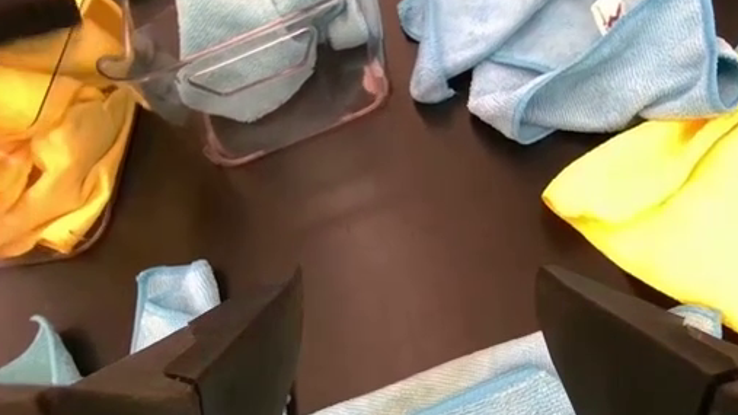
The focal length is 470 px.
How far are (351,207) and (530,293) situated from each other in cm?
12.3

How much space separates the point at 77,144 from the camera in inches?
13.33

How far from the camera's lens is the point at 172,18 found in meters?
0.453

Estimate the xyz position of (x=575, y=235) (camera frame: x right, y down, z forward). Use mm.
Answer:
(117, 16, 264)

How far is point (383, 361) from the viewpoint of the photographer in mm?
257

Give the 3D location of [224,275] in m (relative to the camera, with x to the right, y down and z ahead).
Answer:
(-0.094, 0.045, 0.308)

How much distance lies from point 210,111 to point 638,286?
271mm

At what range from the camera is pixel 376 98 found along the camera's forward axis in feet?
1.143

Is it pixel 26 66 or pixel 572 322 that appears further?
pixel 26 66

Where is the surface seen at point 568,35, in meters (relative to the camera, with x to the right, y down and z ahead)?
(0.134, -0.115, 0.313)

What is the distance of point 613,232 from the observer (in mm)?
247

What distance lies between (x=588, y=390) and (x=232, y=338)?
6.3cm

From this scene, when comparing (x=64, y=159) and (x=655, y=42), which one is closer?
(x=655, y=42)

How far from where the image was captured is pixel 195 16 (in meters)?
0.295

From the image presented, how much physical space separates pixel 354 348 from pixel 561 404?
0.110 metres

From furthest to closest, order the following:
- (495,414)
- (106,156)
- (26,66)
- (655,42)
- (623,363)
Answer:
1. (106,156)
2. (26,66)
3. (655,42)
4. (495,414)
5. (623,363)

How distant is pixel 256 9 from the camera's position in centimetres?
30.1

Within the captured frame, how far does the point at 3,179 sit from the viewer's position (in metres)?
0.309

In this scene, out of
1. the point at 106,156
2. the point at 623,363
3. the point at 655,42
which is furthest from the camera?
the point at 106,156

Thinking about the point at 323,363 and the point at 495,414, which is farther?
the point at 323,363

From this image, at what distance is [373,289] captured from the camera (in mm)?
279

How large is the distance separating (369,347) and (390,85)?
0.634ft

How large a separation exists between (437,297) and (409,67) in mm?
182
